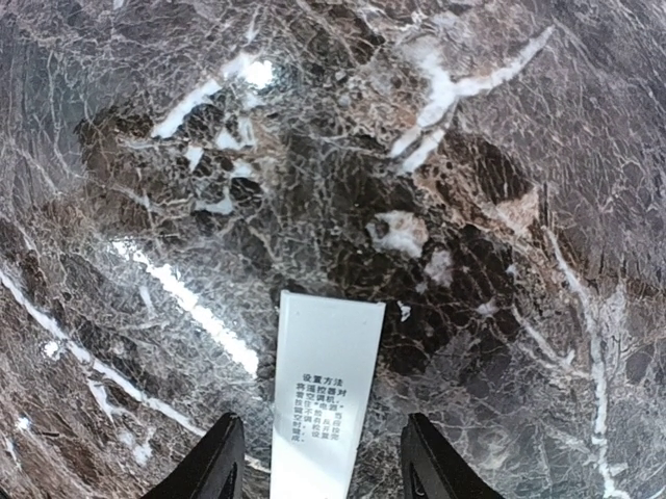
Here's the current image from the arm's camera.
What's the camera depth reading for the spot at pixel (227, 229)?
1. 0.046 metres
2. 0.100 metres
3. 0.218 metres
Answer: 2. 0.100 metres
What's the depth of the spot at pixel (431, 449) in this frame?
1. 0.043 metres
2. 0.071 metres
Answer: 2. 0.071 metres
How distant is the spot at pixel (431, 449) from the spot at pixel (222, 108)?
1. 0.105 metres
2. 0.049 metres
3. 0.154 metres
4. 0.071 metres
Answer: 1. 0.105 metres
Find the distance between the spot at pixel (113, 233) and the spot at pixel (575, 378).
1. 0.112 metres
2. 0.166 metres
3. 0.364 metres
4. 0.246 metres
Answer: 2. 0.166 metres
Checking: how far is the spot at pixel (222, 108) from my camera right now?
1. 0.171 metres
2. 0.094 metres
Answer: 2. 0.094 metres
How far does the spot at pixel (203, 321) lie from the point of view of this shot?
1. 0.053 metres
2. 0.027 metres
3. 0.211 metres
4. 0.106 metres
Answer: 4. 0.106 metres
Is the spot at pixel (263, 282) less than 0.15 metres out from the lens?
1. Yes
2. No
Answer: 1. Yes
